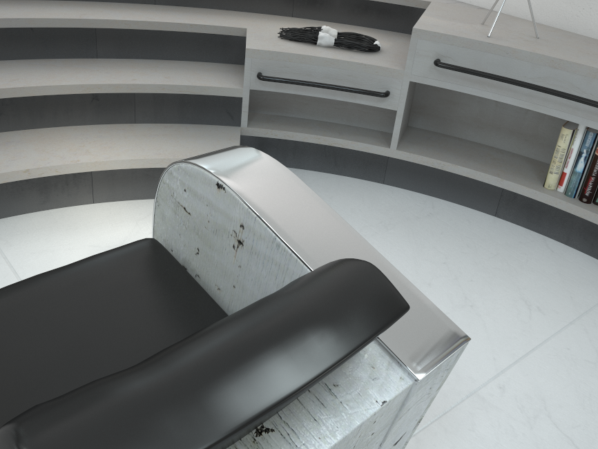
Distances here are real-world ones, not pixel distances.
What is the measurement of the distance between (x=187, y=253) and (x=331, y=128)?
1.56 m

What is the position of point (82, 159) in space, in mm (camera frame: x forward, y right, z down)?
(2230, -783, -235)

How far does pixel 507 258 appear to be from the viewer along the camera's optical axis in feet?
7.47

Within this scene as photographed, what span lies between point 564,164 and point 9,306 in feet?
6.73

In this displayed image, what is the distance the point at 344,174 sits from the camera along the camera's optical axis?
274cm

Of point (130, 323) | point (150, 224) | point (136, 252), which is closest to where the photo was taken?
point (130, 323)

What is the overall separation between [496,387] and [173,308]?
96 centimetres

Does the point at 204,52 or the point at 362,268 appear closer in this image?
the point at 362,268

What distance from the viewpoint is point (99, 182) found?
7.47 ft

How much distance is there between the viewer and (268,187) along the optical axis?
117 cm

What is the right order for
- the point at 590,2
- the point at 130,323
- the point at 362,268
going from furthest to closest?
the point at 590,2 > the point at 130,323 > the point at 362,268

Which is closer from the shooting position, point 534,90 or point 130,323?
point 130,323

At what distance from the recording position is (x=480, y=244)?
2.34m

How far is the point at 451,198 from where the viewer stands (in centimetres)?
262

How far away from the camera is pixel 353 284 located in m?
0.83

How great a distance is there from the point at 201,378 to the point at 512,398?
4.11 ft

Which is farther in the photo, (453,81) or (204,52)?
(204,52)

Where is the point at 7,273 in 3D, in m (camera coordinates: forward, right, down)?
(1.90, -0.89, 0.15)

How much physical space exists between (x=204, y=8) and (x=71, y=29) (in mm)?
700

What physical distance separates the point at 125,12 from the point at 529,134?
191cm

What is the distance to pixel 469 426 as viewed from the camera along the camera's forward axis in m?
1.56

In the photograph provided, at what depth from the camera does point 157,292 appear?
1.23 meters

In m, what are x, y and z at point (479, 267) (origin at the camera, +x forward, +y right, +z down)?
(2.21, 0.65, 0.16)
